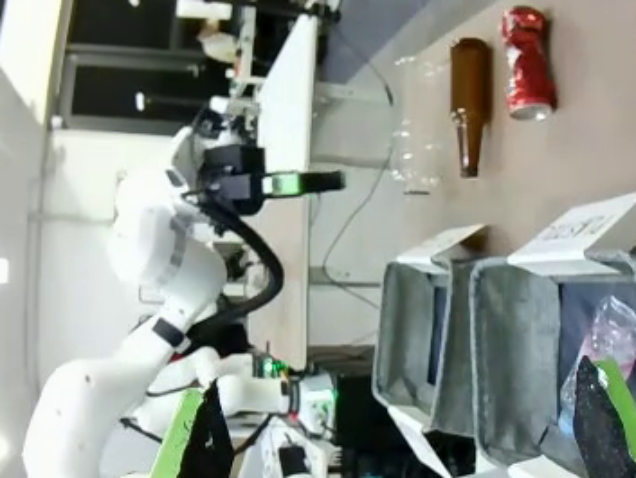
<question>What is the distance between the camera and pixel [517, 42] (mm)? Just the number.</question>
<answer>724</answer>
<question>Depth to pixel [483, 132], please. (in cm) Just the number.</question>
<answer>89.2</answer>
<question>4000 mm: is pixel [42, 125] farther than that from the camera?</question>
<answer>Yep.</answer>
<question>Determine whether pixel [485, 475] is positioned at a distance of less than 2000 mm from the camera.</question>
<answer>Yep.</answer>
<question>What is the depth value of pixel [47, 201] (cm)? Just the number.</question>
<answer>530.5</answer>
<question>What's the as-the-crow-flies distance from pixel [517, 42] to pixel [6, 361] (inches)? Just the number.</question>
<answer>176.2</answer>
